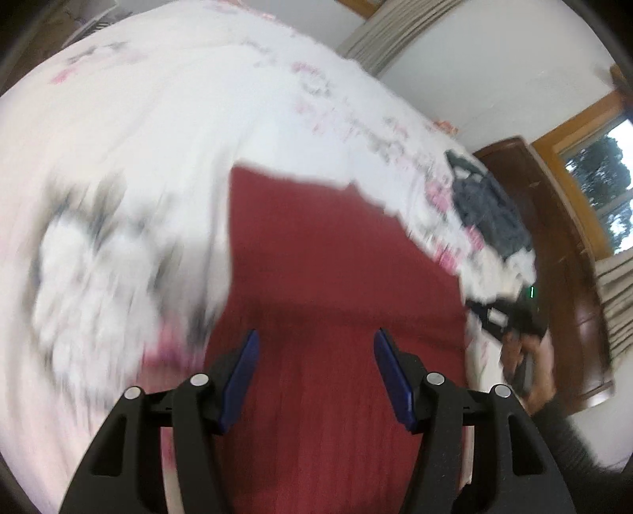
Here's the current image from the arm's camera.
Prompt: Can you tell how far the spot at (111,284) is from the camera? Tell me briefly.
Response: Roughly 13.5 centimeters.

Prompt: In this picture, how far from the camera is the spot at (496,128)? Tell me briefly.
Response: Depth: 125.4 centimeters.

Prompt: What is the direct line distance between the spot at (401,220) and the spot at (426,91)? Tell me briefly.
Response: Roughly 167.4 centimeters in a straight line.

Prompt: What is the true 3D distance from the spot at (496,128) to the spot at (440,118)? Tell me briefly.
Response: roughly 48.7 centimeters

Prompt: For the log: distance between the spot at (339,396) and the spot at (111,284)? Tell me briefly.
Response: Approximately 22.8 centimeters.

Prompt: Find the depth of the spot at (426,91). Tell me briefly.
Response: Close to 133.2 centimeters.

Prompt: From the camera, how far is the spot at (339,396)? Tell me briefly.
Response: I'd estimate 21.6 centimeters.

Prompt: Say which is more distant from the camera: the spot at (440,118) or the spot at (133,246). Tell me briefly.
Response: Farther: the spot at (440,118)

